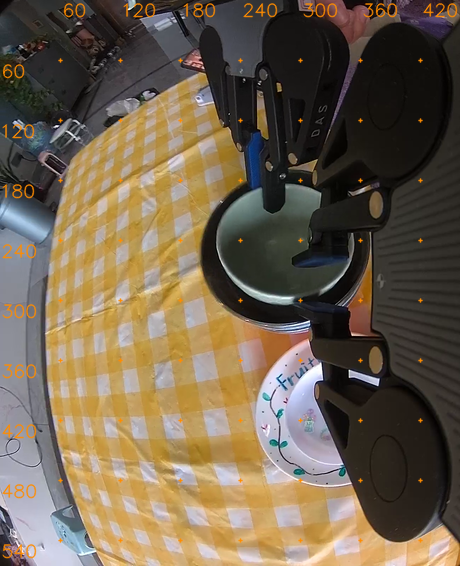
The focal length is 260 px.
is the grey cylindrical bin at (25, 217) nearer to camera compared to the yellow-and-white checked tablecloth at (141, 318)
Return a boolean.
false
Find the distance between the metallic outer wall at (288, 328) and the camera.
0.17 m
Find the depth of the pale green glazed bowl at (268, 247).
0.19 m
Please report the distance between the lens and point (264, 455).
0.23 m
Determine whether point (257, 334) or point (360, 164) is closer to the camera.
point (360, 164)
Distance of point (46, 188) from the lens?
1.59 m
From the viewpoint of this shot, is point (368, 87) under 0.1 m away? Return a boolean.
true
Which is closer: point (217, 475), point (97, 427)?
point (217, 475)
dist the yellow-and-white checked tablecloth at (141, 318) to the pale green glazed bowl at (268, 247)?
0.23 m
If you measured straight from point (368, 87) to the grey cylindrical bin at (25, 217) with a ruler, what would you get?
1.78 m
